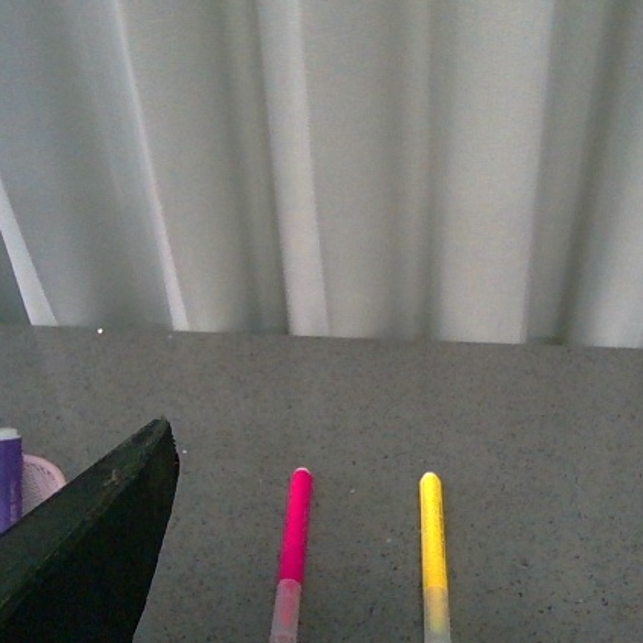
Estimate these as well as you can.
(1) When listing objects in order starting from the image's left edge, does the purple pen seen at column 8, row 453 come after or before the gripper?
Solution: Before.
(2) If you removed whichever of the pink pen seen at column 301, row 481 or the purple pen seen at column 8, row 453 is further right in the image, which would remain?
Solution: The purple pen.
